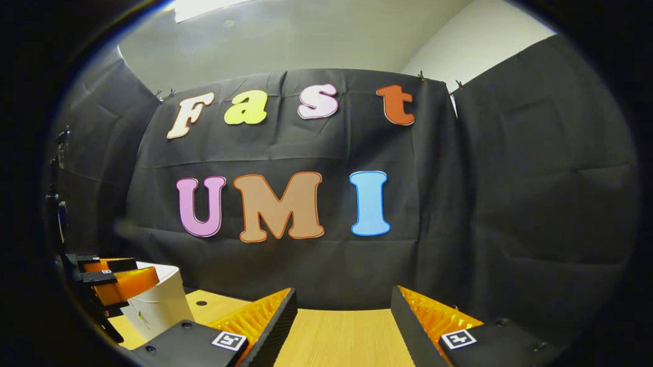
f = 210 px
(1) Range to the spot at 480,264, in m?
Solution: 0.605
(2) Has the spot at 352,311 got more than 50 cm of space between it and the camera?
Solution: yes
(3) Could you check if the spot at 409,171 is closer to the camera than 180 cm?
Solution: yes
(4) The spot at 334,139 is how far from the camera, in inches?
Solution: 32.6
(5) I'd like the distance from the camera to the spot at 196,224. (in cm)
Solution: 76.9
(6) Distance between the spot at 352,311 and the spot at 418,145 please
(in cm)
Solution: 81.3
